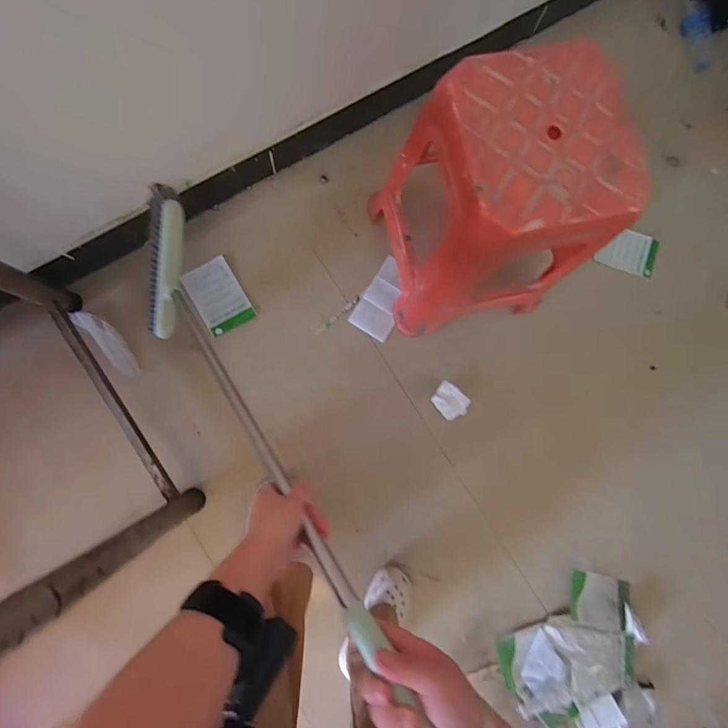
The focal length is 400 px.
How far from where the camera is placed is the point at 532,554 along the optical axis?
973mm

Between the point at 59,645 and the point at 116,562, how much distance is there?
636 mm

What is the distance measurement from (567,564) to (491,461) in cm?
29.6

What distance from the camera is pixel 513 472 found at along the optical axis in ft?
3.32

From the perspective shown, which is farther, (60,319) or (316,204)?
(316,204)

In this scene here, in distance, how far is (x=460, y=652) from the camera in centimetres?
90.9

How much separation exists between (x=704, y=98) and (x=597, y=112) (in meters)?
0.95

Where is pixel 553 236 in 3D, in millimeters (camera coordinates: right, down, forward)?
(296, -200, 617)

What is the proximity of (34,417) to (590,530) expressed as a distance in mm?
1303

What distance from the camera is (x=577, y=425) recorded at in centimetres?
102.2

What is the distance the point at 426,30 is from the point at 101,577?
62.49 inches

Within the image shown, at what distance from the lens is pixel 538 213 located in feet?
1.86

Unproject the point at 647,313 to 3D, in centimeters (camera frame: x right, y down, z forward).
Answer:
(73.4, -13.1, 102.4)

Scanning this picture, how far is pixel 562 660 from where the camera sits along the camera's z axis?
0.88 metres

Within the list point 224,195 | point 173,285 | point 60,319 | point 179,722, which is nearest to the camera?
point 179,722

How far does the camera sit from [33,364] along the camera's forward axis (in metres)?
0.87

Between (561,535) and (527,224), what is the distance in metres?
0.79

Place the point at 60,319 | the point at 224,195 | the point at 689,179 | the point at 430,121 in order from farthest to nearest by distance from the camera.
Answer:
the point at 689,179
the point at 224,195
the point at 60,319
the point at 430,121

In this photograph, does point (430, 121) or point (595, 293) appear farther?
point (595, 293)

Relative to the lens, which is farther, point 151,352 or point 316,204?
point 316,204

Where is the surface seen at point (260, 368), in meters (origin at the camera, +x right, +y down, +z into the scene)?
(-0.248, 0.011, 0.946)

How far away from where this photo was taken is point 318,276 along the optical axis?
3.287ft

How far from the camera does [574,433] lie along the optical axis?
3.338ft
